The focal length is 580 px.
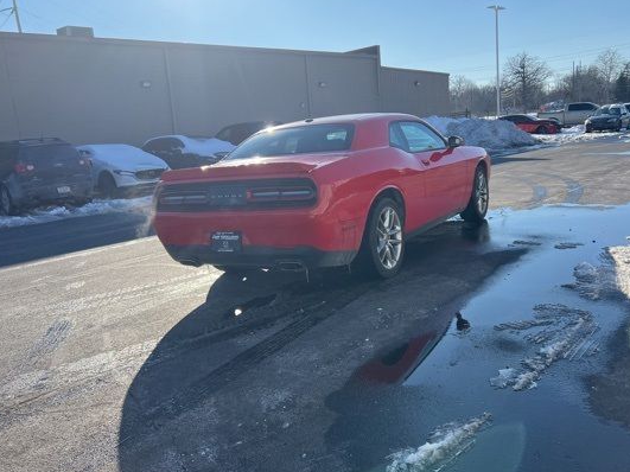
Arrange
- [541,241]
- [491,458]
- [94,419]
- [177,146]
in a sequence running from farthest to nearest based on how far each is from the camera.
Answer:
[177,146]
[541,241]
[94,419]
[491,458]

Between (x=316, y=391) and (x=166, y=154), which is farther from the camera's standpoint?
(x=166, y=154)

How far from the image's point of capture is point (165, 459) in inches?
108

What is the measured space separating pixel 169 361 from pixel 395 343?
1.52 metres

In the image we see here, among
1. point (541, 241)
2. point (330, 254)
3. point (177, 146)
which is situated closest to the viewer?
point (330, 254)

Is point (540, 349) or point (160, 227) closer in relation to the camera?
point (540, 349)

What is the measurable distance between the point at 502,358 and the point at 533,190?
8084 mm

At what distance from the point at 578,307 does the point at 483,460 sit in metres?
2.19

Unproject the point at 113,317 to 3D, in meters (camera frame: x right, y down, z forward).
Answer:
(-1.71, 0.69, 4.91)

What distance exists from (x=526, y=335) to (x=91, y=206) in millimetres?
11918

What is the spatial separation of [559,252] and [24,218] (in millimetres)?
10966

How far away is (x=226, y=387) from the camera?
3449 millimetres

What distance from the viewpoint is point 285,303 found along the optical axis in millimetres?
4903

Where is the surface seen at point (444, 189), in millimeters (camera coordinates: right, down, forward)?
(1444, -524, 6476)

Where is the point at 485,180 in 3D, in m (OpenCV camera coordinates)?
(2.34, -0.76, 7.94)

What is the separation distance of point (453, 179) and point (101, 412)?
4.77 m

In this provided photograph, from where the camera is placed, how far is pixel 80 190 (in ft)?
44.4

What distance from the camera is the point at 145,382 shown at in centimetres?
358

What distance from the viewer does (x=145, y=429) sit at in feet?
9.94

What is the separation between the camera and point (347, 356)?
3.75 m

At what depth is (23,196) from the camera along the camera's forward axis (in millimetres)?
12783

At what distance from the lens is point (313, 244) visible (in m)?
4.44

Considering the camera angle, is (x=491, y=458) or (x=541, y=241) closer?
(x=491, y=458)
